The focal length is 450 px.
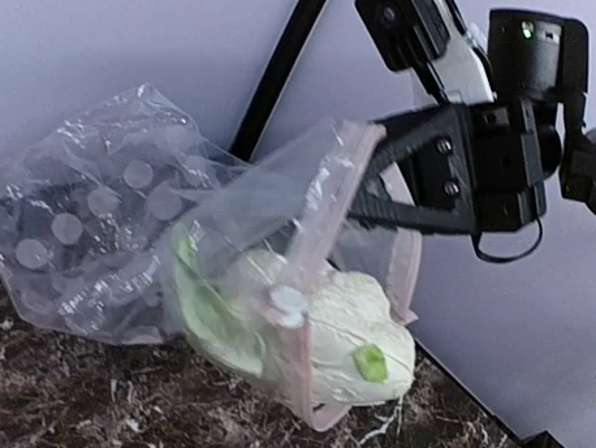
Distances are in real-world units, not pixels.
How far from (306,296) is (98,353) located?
1.093 feet

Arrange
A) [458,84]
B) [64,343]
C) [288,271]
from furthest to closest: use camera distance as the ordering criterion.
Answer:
[64,343]
[458,84]
[288,271]

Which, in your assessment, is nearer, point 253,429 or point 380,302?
point 380,302

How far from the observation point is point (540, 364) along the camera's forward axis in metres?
0.575

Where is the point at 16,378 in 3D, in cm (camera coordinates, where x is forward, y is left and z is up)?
(34.2, 26.4, -14.0)

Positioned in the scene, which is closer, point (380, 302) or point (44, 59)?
point (380, 302)

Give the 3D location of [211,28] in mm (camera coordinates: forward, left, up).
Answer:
(595, 126, 282)

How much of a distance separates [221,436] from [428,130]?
34.4 centimetres

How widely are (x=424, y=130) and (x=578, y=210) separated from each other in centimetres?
43.6

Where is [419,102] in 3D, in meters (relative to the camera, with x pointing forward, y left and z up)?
(0.248, -0.070, 0.072)

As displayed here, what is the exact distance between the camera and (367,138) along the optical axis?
19.1 cm

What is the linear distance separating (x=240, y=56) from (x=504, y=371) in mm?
646

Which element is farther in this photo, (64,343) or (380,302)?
(64,343)

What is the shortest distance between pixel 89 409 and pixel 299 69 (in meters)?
0.606

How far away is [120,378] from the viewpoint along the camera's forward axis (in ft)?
1.300

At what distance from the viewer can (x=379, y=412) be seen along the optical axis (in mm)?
497

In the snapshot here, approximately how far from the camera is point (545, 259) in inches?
21.61

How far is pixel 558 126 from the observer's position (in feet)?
0.925

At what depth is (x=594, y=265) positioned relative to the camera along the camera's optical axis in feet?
1.659

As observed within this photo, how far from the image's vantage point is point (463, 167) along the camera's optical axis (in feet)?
0.679

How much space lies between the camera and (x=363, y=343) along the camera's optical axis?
20.1 cm

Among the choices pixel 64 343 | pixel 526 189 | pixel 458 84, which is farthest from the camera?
pixel 64 343

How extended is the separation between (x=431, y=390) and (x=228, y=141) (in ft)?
1.779
